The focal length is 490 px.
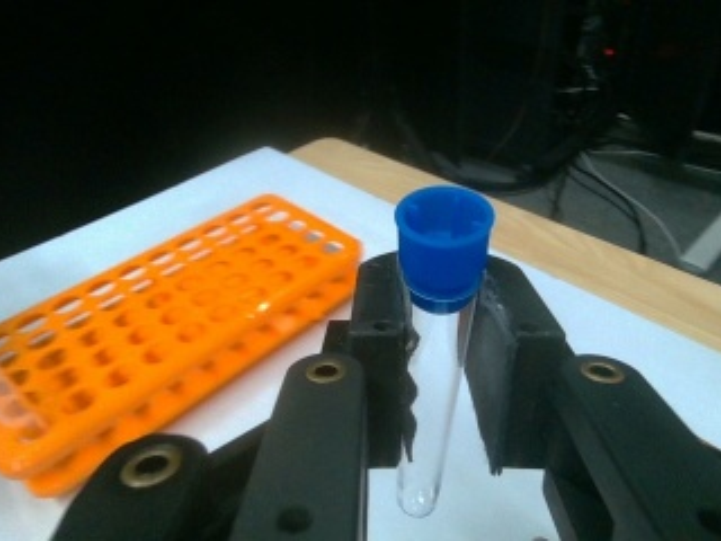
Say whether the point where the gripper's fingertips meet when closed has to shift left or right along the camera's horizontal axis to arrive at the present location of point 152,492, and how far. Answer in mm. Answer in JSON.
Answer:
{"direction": "left", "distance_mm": 37}

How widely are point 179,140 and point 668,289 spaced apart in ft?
3.662

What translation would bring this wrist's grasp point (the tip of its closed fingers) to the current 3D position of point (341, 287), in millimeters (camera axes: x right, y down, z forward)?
(-28, 6, 252)

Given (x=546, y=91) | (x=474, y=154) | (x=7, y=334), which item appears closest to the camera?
(x=7, y=334)

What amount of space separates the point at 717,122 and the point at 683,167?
26.4 cm

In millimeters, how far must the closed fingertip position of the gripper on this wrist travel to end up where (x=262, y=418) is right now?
227

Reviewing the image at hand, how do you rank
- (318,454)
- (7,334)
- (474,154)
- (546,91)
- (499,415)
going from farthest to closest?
(474,154) → (546,91) → (7,334) → (499,415) → (318,454)

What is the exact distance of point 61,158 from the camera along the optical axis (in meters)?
1.002

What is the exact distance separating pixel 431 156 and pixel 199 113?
73.4 centimetres

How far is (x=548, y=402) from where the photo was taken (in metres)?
0.075

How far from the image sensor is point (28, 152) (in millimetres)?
951

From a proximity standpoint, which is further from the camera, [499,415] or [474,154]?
[474,154]

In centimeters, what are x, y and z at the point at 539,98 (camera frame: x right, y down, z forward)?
(54.2, -52.1, 144.5)

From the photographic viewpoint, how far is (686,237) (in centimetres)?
138.8

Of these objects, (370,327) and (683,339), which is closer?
(370,327)

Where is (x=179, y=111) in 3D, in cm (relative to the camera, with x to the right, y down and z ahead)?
(-42.7, -37.6, 117.8)

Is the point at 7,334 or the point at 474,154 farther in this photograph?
the point at 474,154

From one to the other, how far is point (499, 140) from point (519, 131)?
0.219 ft

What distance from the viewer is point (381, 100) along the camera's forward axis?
61.44 inches

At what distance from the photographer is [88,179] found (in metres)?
1.056

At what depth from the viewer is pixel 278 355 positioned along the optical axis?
13.66 inches

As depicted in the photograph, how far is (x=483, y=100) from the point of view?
1.465m

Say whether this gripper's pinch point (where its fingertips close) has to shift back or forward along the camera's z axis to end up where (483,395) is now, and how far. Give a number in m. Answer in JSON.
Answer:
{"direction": "back", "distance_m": 0.026}

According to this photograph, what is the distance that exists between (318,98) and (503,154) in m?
0.613

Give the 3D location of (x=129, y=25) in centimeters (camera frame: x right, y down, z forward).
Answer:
(-47.2, -50.2, 102.3)

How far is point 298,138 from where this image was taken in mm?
1518

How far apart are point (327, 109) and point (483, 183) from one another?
0.566m
